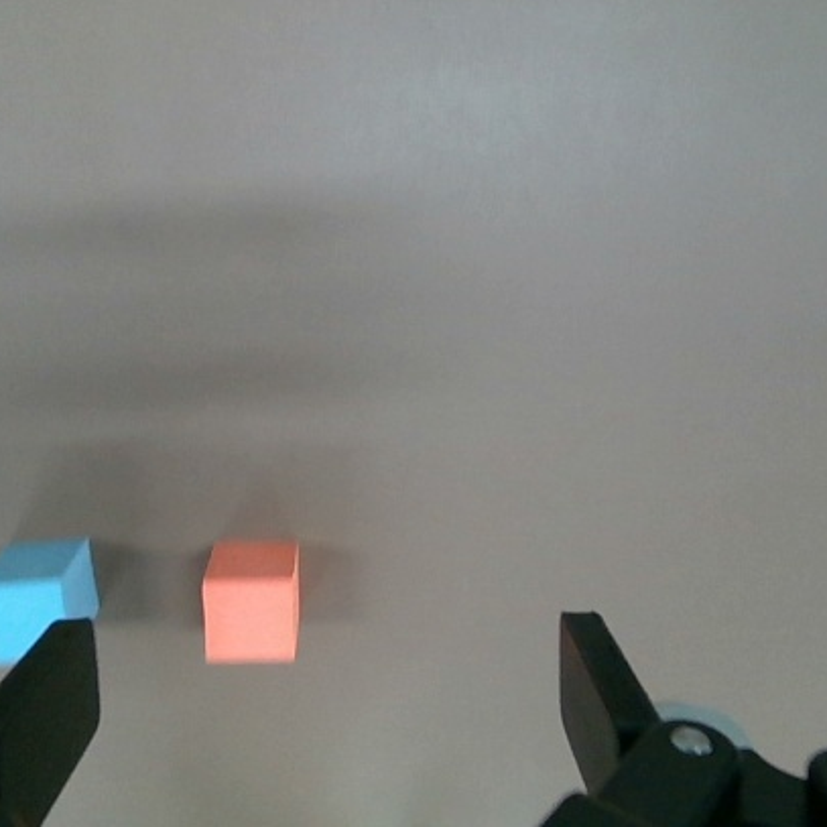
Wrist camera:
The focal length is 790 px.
the orange cube @ (250, 602) real width (cm) = 6.6
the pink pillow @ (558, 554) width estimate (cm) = Not in frame
